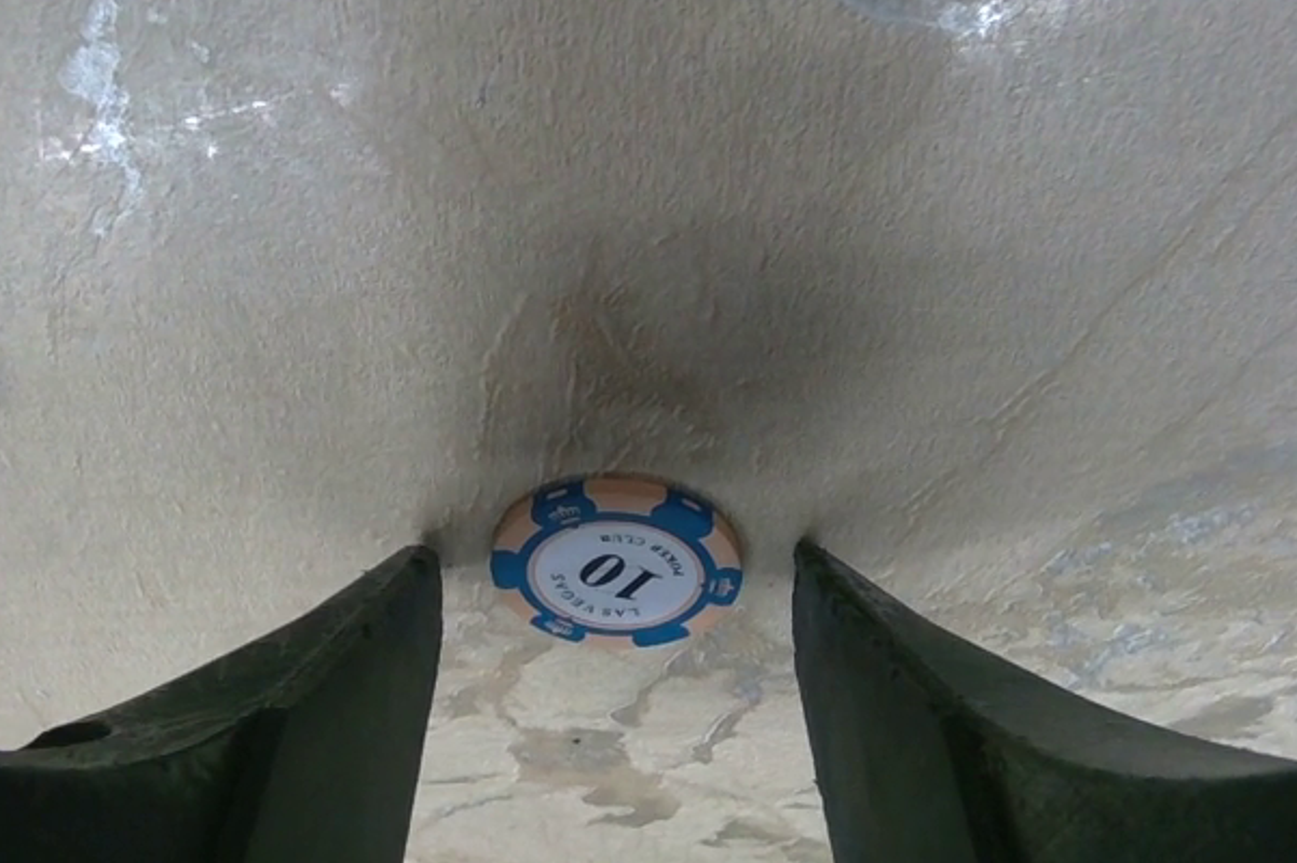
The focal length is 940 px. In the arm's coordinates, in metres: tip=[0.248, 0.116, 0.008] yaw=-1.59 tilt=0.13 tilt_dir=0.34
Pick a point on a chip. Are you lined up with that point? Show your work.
Chip: pixel (613, 559)
Spot straight below the gripper: (616, 574)
Error right in the image: about 0.000 m
Error up in the image: about 0.004 m
Image right, in the arm's axes = (cos(yaw), sin(yaw)) = (cos(-1.59), sin(-1.59)) = (-0.019, -1.000)
Image up, in the arm's axes = (-sin(yaw), cos(yaw)) = (1.000, -0.019)
Move = error right * image right + error up * image up = 0.000 * (-0.019, -1.000) + 0.004 * (1.000, -0.019) = (0.004, 0.000) m
Target = tip + move = (0.248, 0.116) + (0.004, 0.000) = (0.252, 0.116) m
Length of the move = sqrt(0.004^2 + 0.000^2) = 0.004 m
Lined up (within 0.02 m)? 0.004 < 0.02, so yes
